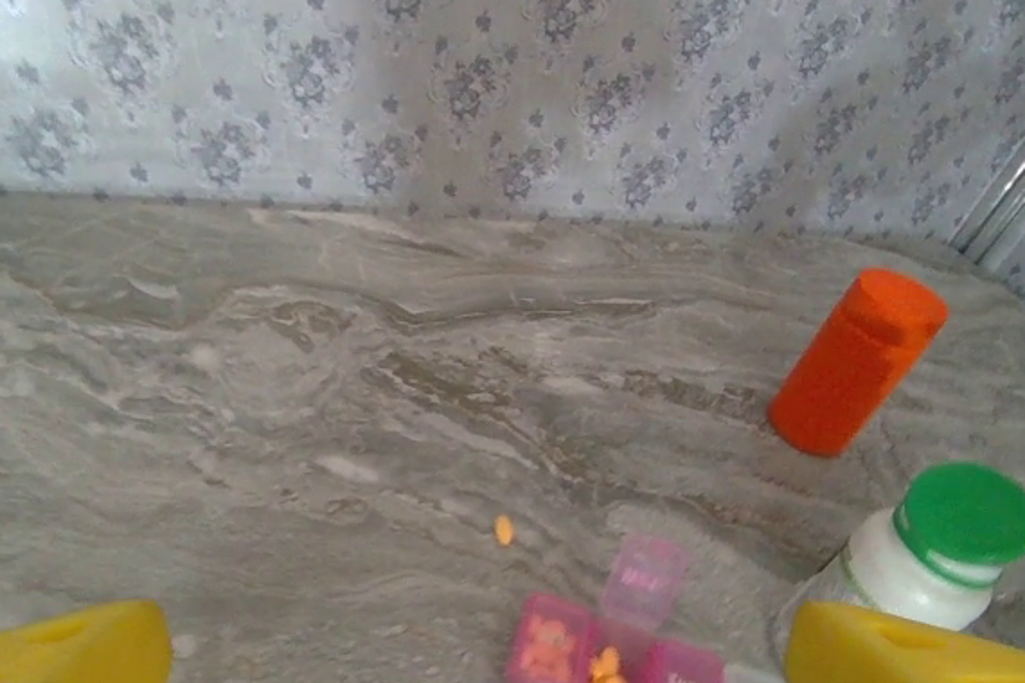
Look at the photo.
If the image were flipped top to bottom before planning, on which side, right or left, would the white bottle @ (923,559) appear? right
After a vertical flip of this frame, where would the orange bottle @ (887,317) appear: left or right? right
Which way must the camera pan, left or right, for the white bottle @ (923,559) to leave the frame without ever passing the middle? left
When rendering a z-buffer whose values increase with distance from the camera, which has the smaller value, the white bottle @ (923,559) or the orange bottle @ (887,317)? the white bottle
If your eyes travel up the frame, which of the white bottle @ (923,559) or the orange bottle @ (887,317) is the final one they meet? the orange bottle
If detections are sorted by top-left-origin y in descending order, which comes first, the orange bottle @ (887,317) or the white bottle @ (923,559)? the white bottle
